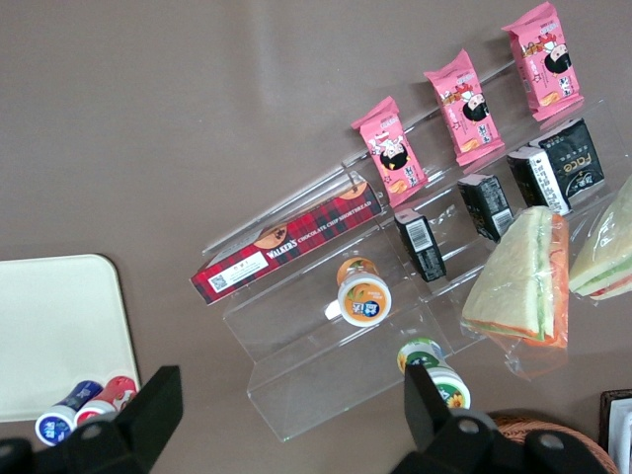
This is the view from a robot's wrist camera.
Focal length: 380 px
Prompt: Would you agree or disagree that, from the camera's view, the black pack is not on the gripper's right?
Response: Disagree

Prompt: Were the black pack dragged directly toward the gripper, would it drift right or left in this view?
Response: Left

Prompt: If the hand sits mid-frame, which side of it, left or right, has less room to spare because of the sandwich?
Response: Right

